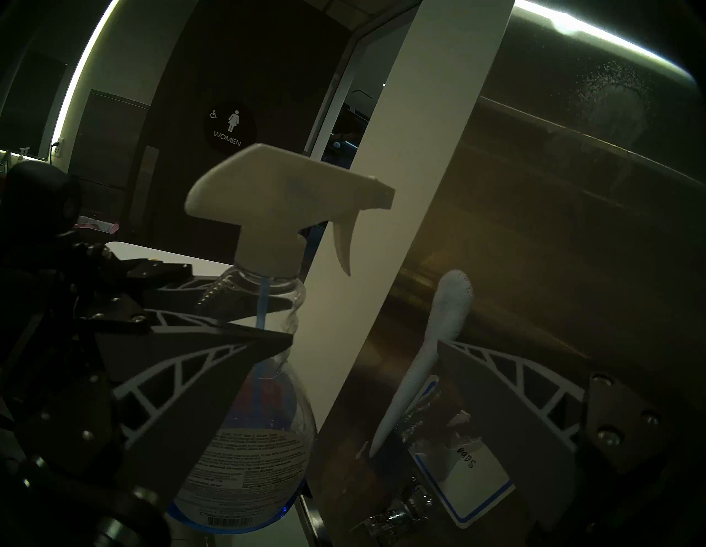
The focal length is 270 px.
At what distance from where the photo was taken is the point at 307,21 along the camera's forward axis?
4.480 ft

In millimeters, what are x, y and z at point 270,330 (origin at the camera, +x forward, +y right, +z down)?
(125, -37, 28)

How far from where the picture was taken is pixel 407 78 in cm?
39.6

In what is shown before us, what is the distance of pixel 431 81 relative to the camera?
34.1 cm

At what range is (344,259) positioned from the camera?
15.2cm

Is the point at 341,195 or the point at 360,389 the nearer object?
the point at 341,195

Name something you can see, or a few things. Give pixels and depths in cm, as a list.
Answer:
- panel [554,228]: 13.8 cm
- white sticker [470,485]: 14.0 cm

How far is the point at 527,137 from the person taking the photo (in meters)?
0.161

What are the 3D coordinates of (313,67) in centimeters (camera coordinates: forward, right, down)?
(151.4, -21.7, -125.9)

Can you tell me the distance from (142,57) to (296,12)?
944mm

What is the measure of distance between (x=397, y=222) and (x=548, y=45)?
232 mm

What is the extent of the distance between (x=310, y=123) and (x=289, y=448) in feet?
6.096

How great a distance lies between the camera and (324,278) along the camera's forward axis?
1.561 ft

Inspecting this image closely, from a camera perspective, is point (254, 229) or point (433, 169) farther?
point (433, 169)

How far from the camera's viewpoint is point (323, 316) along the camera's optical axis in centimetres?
44.6

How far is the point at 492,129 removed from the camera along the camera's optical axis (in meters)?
0.186

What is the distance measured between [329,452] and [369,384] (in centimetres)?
9.7

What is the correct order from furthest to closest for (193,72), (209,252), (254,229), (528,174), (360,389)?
(209,252)
(193,72)
(360,389)
(528,174)
(254,229)
